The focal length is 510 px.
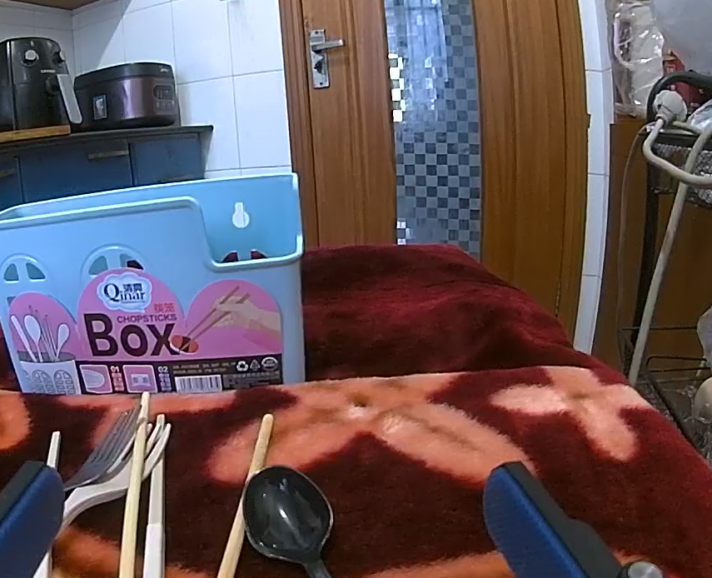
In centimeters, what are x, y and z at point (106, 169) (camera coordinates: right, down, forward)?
(-56.8, -28.7, 105.9)

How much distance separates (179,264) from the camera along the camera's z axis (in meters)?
0.249

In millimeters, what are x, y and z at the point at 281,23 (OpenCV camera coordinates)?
(-196, -799, 1374)

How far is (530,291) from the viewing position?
1466 millimetres

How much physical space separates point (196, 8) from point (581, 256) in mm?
1393

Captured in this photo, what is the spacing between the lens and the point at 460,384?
0.877ft

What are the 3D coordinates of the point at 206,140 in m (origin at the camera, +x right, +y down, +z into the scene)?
(-0.462, -0.478, 1.522)

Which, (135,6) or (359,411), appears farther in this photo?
(135,6)

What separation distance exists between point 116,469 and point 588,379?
24.7 cm

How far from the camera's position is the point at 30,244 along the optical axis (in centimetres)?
23.8

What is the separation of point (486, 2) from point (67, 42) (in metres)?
1.391

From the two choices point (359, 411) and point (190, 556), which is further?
point (359, 411)

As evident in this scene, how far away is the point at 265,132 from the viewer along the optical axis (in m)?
1.491

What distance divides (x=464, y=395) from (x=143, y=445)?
15.9 centimetres

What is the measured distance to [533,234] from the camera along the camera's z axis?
4.650 feet

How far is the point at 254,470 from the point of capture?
0.195 meters

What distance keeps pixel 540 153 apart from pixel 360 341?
120.9cm

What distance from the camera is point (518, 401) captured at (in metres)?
0.250

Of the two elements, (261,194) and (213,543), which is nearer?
(213,543)

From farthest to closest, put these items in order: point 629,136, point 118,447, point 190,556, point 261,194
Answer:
point 629,136 → point 261,194 → point 118,447 → point 190,556

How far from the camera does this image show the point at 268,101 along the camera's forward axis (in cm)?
145.8

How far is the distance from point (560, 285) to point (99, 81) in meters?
1.455

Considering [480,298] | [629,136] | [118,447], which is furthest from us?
[629,136]
